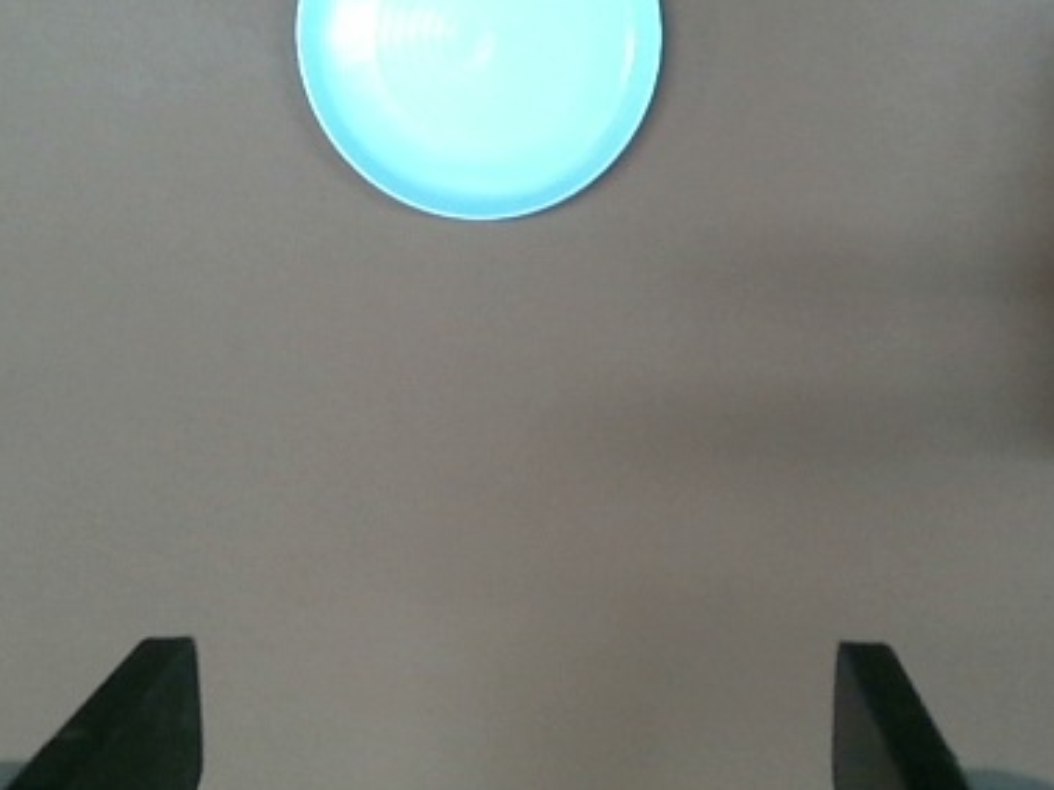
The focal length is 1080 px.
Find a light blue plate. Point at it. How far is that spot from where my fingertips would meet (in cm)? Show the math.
Where the fingertips would meet: at (516, 703), depth ≈ 16.4 cm
Light blue plate: at (479, 18), depth ≈ 55.8 cm
Ahead = object depth − fingertip depth = 55.8 − 16.4 = 39.4 cm
Right of the fingertips ≈ -4.4 cm
Down from the fingertips ≈ -20.6 cm
Distance = √(ahead² + right² + down²) = √(39.4² + (-4.4)² + (-20.6)²) = 44.7 cm
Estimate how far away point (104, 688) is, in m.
0.133
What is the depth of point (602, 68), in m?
0.562
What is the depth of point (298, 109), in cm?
56.8
